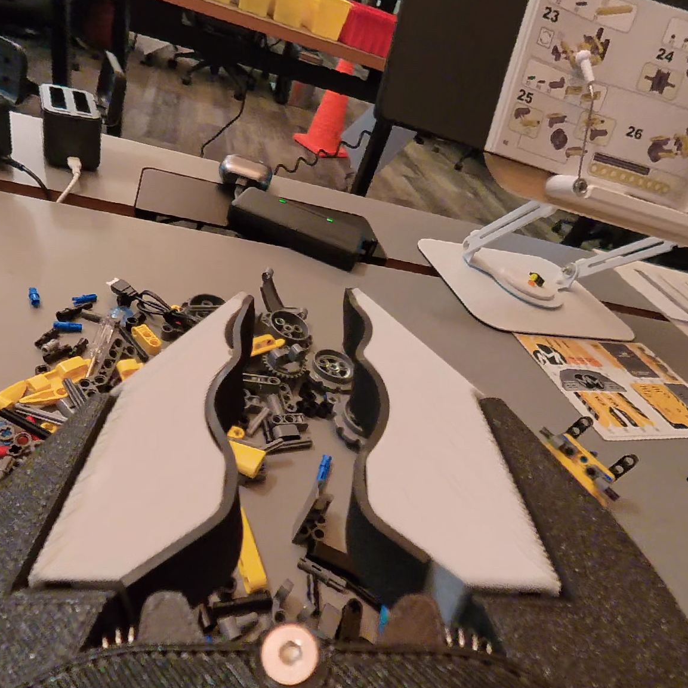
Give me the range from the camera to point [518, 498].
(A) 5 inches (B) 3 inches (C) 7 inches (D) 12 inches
B
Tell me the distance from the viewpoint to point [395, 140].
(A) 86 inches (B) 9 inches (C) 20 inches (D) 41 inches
A
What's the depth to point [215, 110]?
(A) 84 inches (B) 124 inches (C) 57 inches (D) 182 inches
B
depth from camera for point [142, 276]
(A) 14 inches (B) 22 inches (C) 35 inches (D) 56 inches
A
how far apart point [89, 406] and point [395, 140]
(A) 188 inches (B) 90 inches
B
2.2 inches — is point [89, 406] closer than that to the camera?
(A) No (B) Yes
A
